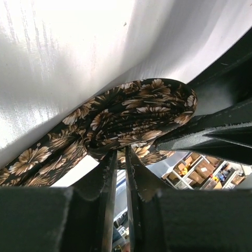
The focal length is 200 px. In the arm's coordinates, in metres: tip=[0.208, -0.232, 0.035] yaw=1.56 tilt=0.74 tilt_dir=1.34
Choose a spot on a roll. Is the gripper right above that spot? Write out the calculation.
Roll: pixel (134, 113)
Going straight down, the gripper lands at: (95, 125)
Error right in the picture ≈ 0.018 m
Error up in the picture ≈ 0.026 m
Picture right, in the arm's axes = (cos(yaw), sin(yaw)) = (cos(1.56), sin(1.56)) = (0.011, 1.000)
Picture up, in the arm's axes = (-sin(yaw), cos(yaw)) = (-1.000, 0.011)
Move = error right × picture right + error up × picture up = 0.018 × (0.011, 1.000) + 0.026 × (-1.000, 0.011) = (-0.026, 0.018) m
Goal = tip + move = (0.208, -0.232) + (-0.026, 0.018) = (0.182, -0.214) m
Distance to move = √((-0.026)² + 0.018²) = 0.032 m
Lined up (within 0.02 m)? 0.032 ≥ 0.02, so no
